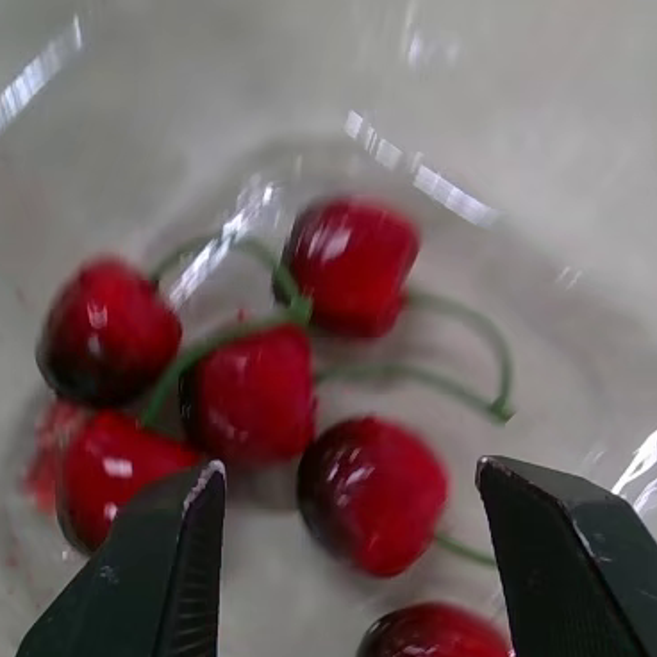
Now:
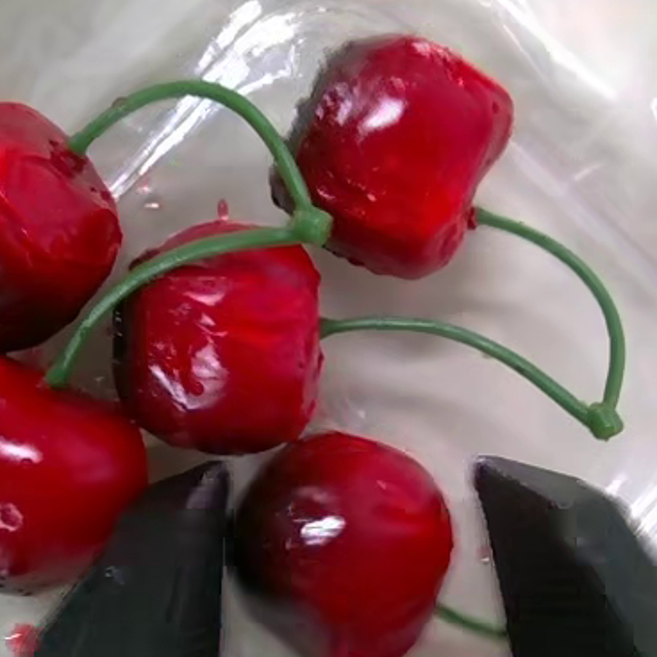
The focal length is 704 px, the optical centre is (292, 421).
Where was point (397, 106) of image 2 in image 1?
[348, 231]
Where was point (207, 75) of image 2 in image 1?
[228, 219]
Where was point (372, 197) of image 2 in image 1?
[338, 287]
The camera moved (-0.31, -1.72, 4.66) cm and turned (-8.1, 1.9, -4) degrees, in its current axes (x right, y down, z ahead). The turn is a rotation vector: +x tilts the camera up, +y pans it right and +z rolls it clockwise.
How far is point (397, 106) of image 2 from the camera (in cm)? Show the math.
In image 1: (348, 231)
Lens distortion: small
Without the rotation = (348, 231) rotated by (8.1, -1.9, 4) degrees = (344, 124)
Shift in x = 344 − 397 = -53 px
Pixels from centre = 344 − 292 = 52 px
Depth = (focal length × move right − pixels from centre × move ahead) / shift = (704 × (-0.31) − 52 × 4.66) / (-53) = (-218.24 − 242.32) / (-53) = -460.56 / (-53) = 8.7 cm
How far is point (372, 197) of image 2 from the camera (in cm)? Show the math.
In image 1: (338, 287)
Lens distortion: small
Without the rotation = (338, 287) rotated by (8.1, -1.9, 4) degrees = (329, 184)
Shift in x = 329 − 372 = -43 px
Pixels from centre = 329 − 292 = 37 px
Depth = (focal length × move right − pixels from centre × move ahead) / shift = (704 × (-0.31) − 37 × 4.66) / (-43) = (-218.24 − 172.42) / (-43) = -390.66 / (-43) = 9.1 cm
